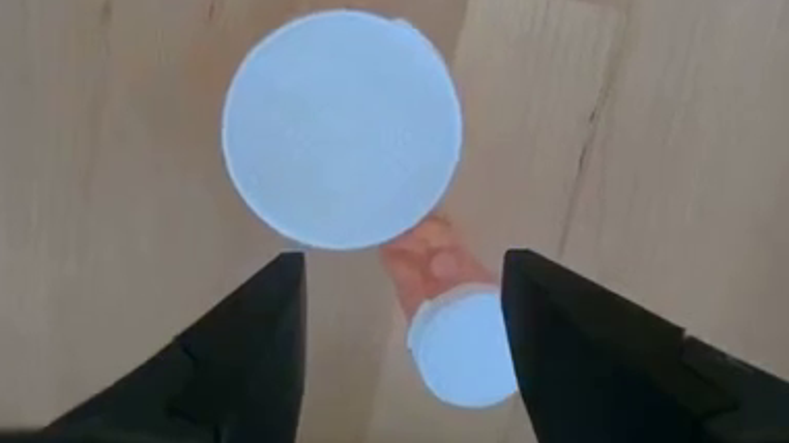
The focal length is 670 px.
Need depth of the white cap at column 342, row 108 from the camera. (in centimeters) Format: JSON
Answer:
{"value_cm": 12.1}
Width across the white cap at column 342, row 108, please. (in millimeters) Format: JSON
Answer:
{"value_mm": 43}
